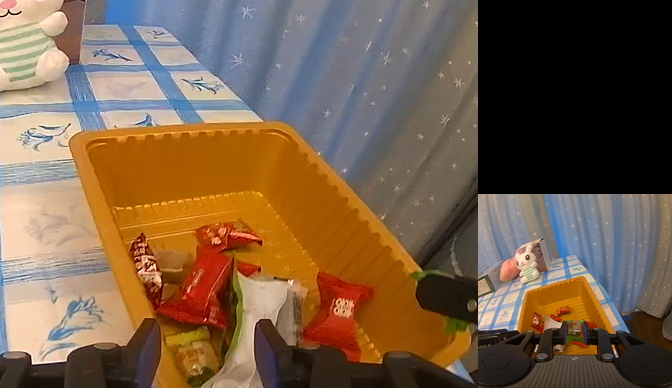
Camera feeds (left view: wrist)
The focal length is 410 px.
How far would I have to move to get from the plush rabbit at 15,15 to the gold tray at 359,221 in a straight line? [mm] 412 mm
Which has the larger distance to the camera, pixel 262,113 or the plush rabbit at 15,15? pixel 262,113
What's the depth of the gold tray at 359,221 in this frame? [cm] 32.8 cm
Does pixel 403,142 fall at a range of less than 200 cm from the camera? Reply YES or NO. YES
